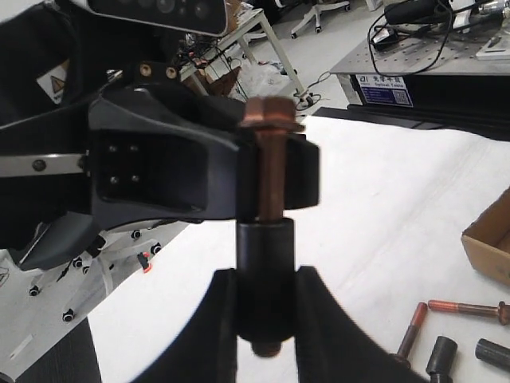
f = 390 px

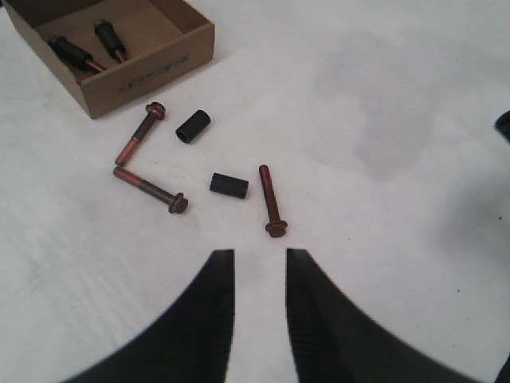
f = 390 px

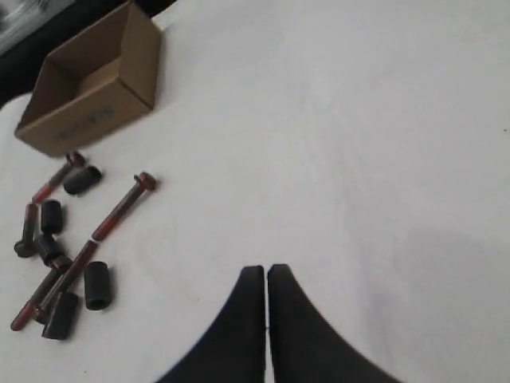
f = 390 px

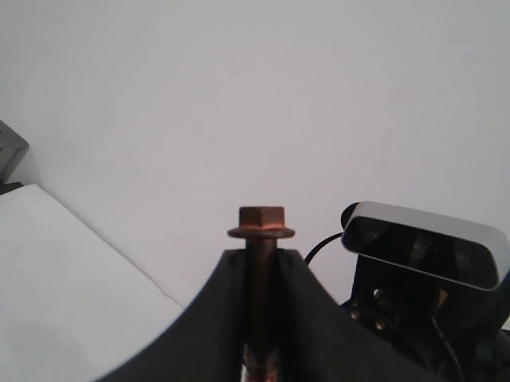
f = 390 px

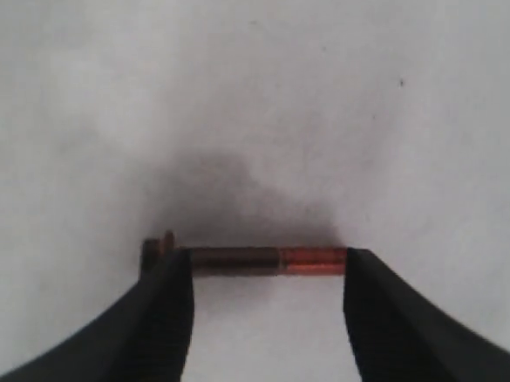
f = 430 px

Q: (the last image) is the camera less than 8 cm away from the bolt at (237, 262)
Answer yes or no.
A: No
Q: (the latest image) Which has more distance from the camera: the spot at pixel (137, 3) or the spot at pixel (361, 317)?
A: spot at pixel (137, 3)
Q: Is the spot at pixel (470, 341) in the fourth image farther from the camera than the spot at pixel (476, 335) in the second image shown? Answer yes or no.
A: No
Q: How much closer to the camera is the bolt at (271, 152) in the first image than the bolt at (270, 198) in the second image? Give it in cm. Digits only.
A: 26.6
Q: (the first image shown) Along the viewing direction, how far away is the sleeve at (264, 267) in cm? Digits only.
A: 10.6
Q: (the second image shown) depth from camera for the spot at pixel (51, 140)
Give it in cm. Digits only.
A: 37.5
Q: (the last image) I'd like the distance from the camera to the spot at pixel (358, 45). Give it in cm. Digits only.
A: 17.1
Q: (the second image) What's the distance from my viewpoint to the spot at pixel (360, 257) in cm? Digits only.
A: 37.0
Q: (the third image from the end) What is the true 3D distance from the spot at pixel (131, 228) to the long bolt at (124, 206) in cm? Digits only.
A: 2.1
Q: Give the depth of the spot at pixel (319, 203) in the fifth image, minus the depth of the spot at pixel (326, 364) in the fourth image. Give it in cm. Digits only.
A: 11.0
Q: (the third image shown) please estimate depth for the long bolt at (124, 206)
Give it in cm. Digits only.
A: 32.5
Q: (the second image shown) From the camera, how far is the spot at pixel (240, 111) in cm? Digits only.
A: 43.2
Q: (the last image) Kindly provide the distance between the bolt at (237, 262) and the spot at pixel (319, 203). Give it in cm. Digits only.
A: 4.5
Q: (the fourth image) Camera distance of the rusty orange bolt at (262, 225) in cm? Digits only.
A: 10.9
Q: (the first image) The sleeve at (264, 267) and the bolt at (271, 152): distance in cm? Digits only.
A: 3.1
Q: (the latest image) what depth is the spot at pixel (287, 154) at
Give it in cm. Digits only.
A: 17.1
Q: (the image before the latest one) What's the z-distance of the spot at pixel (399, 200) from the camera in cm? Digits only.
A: 64.9
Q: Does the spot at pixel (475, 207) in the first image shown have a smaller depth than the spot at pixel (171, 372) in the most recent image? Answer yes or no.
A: No
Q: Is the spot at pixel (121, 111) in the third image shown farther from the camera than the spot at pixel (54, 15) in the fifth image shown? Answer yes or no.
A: Yes
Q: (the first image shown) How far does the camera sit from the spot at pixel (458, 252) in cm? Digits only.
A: 39.1
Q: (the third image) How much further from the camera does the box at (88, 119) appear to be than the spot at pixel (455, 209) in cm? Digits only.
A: 21.1
